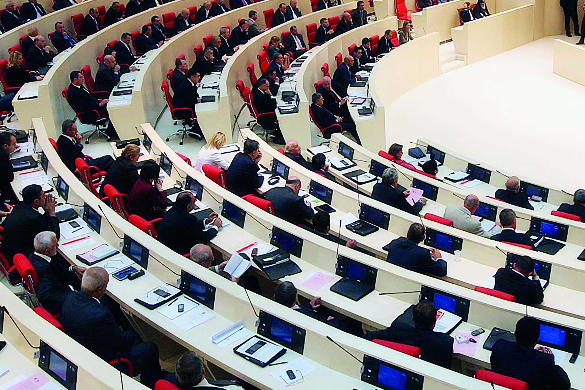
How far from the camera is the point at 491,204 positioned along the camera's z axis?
800 centimetres

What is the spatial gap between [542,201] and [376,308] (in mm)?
3489

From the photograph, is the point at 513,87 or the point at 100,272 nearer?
the point at 100,272

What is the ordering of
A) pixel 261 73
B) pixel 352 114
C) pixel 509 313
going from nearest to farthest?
pixel 509 313 → pixel 352 114 → pixel 261 73

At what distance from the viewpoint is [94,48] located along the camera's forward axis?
13.7 meters

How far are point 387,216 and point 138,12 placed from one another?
431 inches

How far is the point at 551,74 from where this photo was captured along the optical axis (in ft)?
51.1

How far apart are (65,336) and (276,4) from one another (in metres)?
13.2

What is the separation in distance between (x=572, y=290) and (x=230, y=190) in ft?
12.0

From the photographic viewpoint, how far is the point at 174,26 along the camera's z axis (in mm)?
16034

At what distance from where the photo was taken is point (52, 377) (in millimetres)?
5222

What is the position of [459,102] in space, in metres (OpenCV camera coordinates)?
(3.04, -1.69, 14.01)

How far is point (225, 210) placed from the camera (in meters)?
7.69

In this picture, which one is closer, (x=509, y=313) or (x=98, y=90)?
(x=509, y=313)

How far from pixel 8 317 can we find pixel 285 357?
6.17 feet

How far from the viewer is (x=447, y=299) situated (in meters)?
5.82

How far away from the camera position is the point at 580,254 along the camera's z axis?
6.96 metres

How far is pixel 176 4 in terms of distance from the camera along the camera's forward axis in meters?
16.7

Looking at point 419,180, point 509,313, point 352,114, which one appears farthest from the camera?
point 352,114

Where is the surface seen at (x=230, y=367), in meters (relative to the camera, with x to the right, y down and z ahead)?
(-0.39, 1.13, 5.40)

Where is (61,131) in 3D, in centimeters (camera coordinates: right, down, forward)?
(-329, -93, 1163)

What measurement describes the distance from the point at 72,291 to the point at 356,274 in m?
2.15

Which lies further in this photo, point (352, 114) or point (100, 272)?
point (352, 114)
